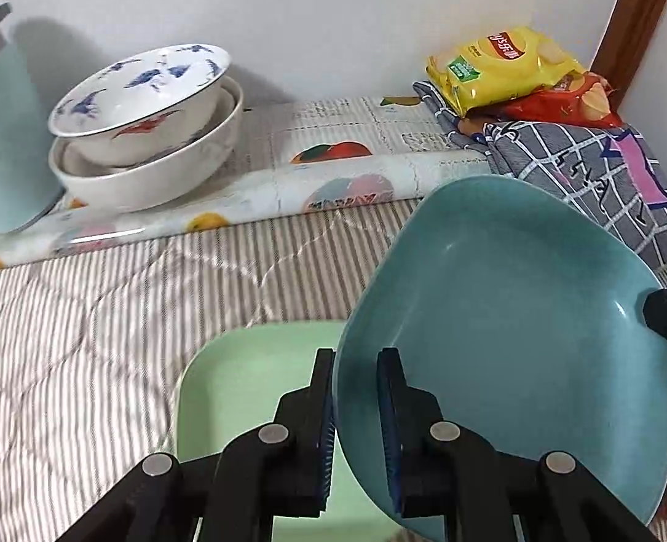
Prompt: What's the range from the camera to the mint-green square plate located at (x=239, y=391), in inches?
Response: Approximately 9.1 in

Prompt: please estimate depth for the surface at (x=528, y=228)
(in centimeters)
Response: Approximately 15.0 cm

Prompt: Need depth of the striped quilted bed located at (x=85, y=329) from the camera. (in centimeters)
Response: Approximately 25.8 cm

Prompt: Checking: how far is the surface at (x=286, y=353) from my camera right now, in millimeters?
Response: Approximately 240 mm

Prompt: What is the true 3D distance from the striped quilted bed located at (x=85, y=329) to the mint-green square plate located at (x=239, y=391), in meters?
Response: Approximately 0.146 m

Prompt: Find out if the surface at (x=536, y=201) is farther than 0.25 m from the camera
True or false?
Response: False

